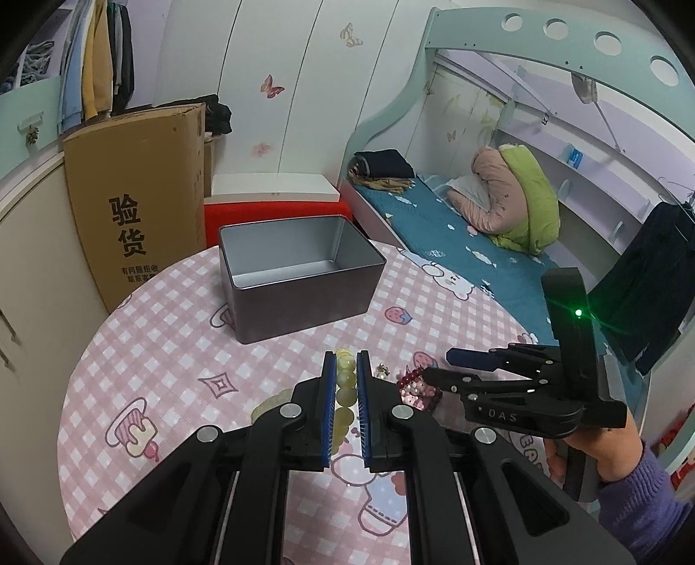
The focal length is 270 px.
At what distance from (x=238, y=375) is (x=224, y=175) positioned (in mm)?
1399

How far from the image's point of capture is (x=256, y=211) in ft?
3.875

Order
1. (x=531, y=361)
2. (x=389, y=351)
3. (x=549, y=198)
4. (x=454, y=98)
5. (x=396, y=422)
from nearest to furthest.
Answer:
(x=396, y=422)
(x=531, y=361)
(x=389, y=351)
(x=549, y=198)
(x=454, y=98)

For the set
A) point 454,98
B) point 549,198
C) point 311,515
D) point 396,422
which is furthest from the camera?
point 454,98

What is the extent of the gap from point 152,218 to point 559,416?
95.6cm

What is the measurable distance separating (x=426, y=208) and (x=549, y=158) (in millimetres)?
1017

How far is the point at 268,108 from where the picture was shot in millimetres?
1171

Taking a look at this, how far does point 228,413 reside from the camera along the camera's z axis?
0.178m

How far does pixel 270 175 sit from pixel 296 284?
54.07 inches

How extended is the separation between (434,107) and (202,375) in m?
1.873

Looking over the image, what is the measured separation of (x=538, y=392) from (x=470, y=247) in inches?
46.37

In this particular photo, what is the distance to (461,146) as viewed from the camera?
66.67 inches

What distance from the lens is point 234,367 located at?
0.209 m

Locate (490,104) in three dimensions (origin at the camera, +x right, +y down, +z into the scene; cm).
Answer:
(106.4, -134.5, 148.8)

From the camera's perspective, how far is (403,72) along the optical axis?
1220mm

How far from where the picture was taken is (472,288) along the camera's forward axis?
1.261ft

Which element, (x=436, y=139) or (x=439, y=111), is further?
(x=436, y=139)

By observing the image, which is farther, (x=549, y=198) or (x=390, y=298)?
(x=549, y=198)

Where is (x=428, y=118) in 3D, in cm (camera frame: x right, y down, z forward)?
(52.8, -108.2, 147.9)

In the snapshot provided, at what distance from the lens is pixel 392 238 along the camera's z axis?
1155 millimetres

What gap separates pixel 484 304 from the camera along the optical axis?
14.24 inches

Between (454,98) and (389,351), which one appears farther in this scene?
(454,98)

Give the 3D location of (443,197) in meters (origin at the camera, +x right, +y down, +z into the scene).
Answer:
(0.616, -0.555, 1.612)
